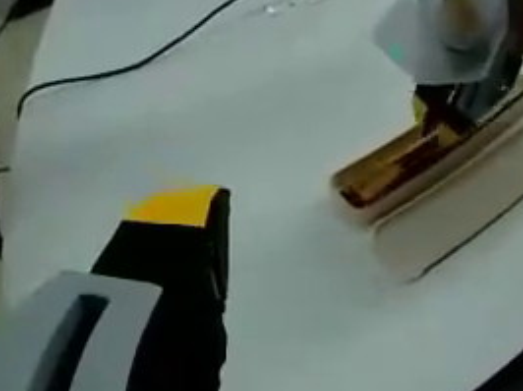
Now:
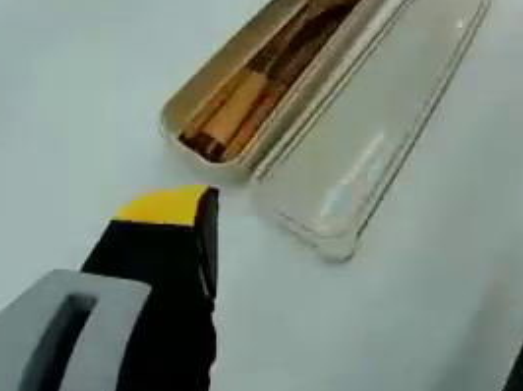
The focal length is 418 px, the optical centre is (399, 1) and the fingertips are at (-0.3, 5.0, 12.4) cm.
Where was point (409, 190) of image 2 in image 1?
[485, 249]
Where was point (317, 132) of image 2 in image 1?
[430, 205]
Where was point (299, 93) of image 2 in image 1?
[425, 180]
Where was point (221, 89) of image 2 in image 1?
[372, 171]
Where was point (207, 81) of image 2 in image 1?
[364, 167]
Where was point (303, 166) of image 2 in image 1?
[413, 223]
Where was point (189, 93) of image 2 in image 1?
[351, 171]
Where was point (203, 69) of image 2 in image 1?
[363, 159]
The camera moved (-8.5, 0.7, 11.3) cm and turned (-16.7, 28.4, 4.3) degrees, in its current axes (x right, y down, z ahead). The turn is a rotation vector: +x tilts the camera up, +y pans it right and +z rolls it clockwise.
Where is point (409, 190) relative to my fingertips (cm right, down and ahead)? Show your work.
Same point in image 1: (485, 249)
Lens distortion: too large to triangulate
Depth by eye ~ 19.6 cm
Right of the camera ~ 0.5 cm
Down from the camera ~ 9.6 cm
Offset = (right, down, depth) - fingertips = (0.5, 9.6, 19.6) - (-0.3, 5.0, 12.4) = (0.8, 4.6, 7.2) cm
If I closed now, would that point be between the fingertips? no
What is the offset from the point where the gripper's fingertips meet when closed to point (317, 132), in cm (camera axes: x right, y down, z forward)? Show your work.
Same point in image 1: (430, 205)
Lens distortion: too large to triangulate
Depth by eye ~ 21.2 cm
Right of the camera ~ -4.4 cm
Down from the camera ~ 7.0 cm
Offset = (right, down, depth) - fingertips = (-4.4, 7.0, 21.2) - (-0.3, 5.0, 12.4) = (-4.1, 2.0, 8.8) cm
If I closed now, would that point be between the fingertips? no
